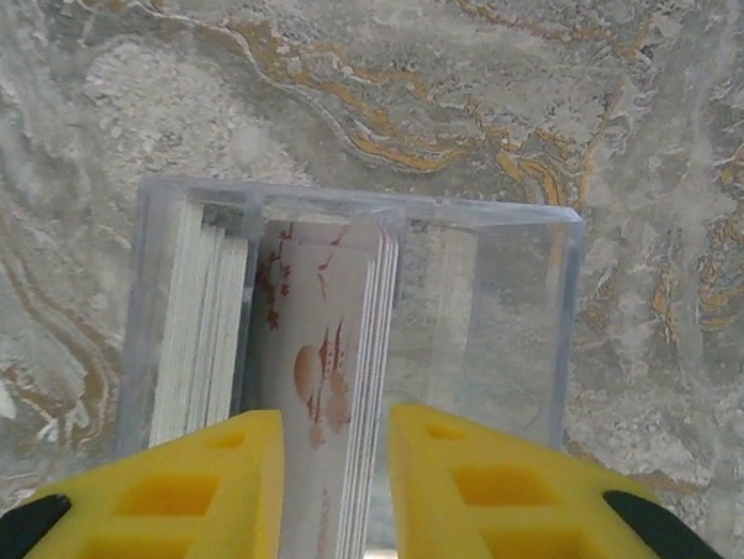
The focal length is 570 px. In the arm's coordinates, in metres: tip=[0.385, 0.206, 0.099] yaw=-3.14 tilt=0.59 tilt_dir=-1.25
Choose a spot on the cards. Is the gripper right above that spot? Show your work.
Cards: at (315, 351)
Spot straight below the gripper: (360, 403)
Error right in the picture ≈ -0.011 m
Error up in the picture ≈ 0.010 m
Picture right, in the arm's axes = (cos(yaw), sin(yaw)) = (cos(-3.14), sin(-3.14)) = (-1.000, -0.002)
Picture up, in the arm's axes = (-sin(yaw), cos(yaw)) = (0.002, -1.000)
Move = error right × picture right + error up × picture up = -0.011 × (-1.000, -0.002) + 0.010 × (0.002, -1.000) = (0.011, -0.010) m
New position = tip + move = (0.385, 0.206) + (0.011, -0.010) = (0.396, 0.196) m
Length of the move = √(0.011² + (-0.010)²) = 0.015 m
Lined up (within 0.02 m)? 0.015 < 0.02, so yes
